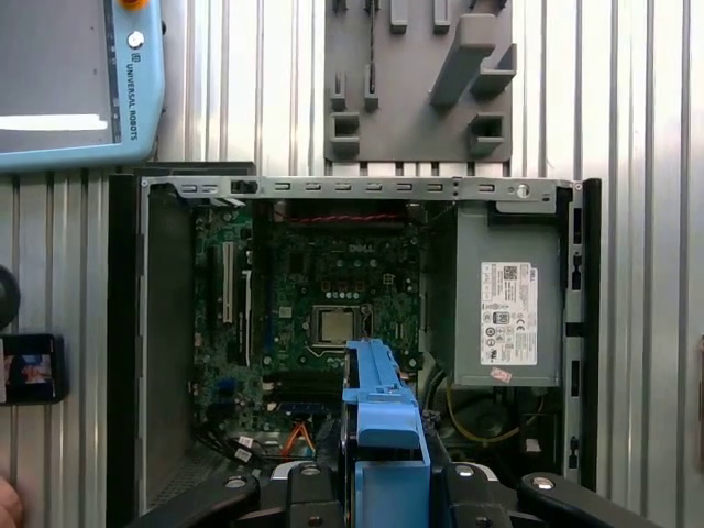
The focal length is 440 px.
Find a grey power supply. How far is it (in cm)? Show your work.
Position in the image: (506, 309)
Endpoints: (495, 384), (500, 215)
Size in pixels = sqrt((500 - 495)**2 + (384 - 215)**2) = 169 px
True size ~ 12.6 cm
Depth = focal length * true size / size in pixels = 440 * 12.6 / 169 = 32.8 cm
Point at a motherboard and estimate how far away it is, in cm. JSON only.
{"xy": [331, 298], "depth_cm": 46.9}
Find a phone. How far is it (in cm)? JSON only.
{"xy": [28, 369], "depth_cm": 47.9}
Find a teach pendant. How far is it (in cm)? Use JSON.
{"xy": [66, 77], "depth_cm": 45.9}
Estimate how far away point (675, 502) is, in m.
0.478
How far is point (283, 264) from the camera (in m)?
0.471
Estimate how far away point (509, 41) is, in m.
0.477
